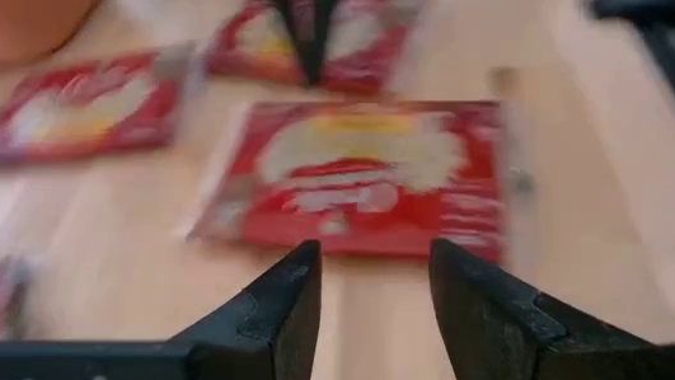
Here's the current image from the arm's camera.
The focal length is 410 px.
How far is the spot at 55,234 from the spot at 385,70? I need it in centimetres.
23.8 cm
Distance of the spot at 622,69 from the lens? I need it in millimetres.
263 mm
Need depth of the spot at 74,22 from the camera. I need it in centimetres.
41.0 cm
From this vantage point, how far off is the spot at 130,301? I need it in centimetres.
22.1 cm
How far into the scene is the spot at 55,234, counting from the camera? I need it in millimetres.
261 mm
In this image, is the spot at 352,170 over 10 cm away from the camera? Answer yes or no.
yes
